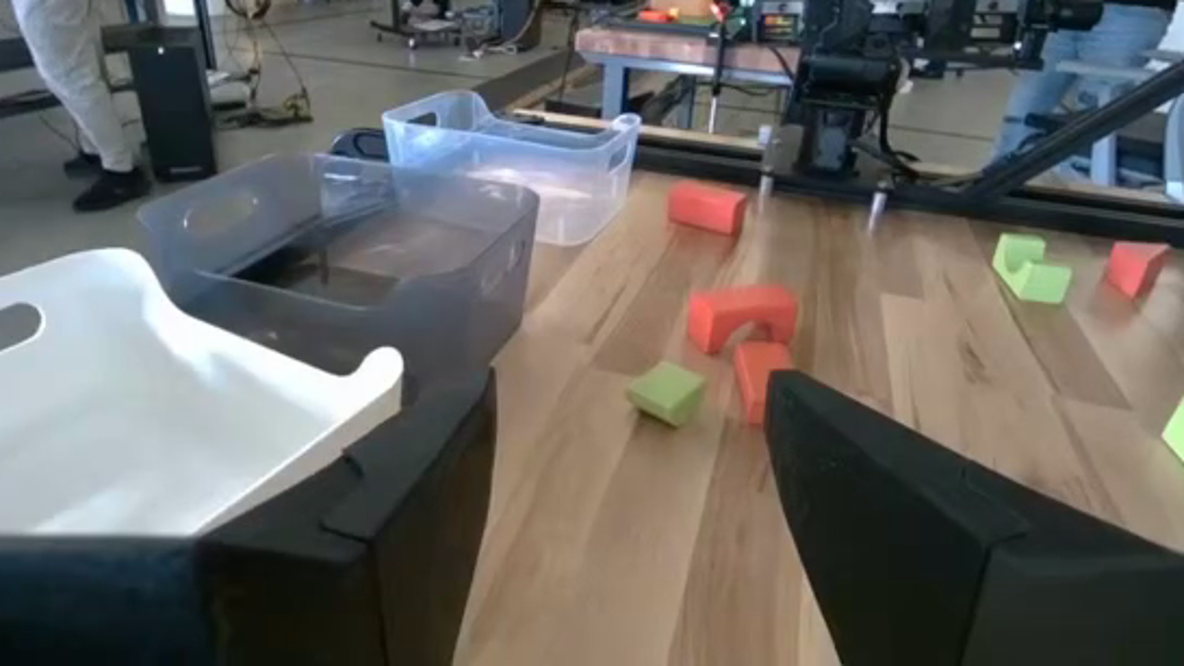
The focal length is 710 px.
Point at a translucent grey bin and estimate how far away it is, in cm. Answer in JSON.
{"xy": [341, 257], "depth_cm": 52.1}
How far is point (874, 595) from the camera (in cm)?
7.8
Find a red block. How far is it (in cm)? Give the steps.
Pixel: (736, 306)
Edge pixels: (689, 326), (796, 309)
Apparent size = √((796 - 689)² + (326 - 309)²) = 108 px
Physical size ≈ 6.7 cm
Depth = focal length × physical size / apparent size = 710 × 6.7 / 108 = 44.0 cm
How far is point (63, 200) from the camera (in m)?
2.819
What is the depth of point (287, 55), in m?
4.311
